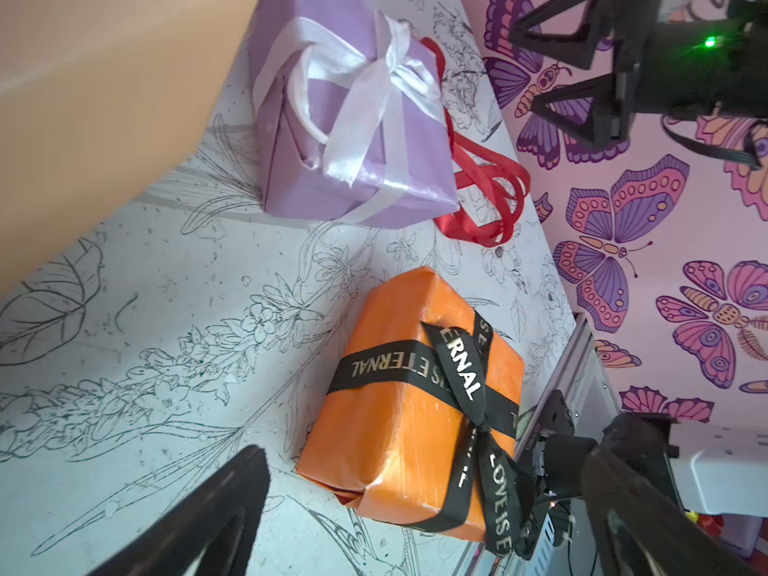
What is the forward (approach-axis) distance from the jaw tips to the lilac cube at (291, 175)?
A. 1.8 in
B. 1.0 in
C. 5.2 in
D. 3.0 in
C
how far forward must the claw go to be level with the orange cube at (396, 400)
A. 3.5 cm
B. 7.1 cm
B
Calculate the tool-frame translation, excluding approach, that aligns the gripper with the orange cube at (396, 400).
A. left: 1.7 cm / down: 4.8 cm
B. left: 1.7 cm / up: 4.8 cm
A
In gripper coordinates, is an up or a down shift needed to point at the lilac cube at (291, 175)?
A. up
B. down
A
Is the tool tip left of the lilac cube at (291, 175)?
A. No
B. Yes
A
